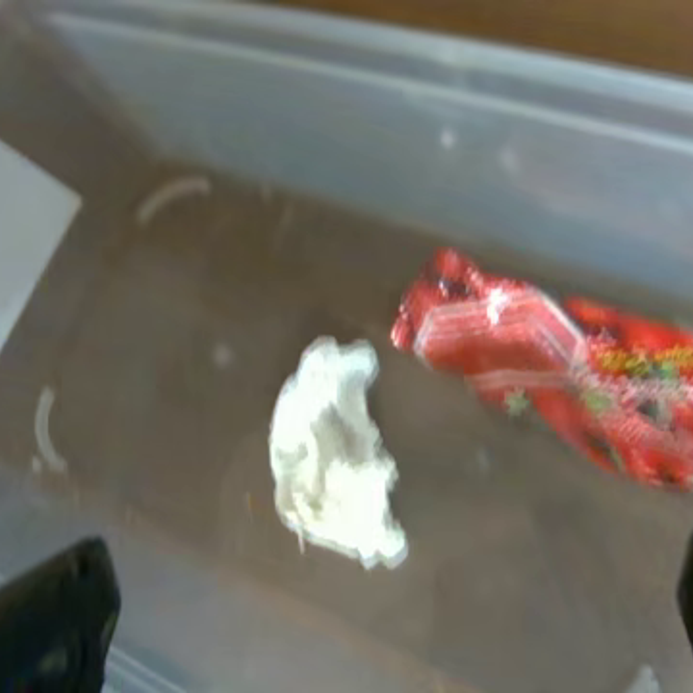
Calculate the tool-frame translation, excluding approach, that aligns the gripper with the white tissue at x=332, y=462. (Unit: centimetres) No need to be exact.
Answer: 2 cm left, then 6 cm down.
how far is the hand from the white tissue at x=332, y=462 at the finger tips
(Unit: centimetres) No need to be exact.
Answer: 12 cm.
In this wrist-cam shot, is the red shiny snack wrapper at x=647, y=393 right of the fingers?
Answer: Yes.
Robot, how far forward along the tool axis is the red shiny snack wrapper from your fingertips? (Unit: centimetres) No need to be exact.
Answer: 12 cm.
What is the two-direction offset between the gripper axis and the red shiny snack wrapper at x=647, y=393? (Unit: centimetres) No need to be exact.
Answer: 9 cm right, then 4 cm down.
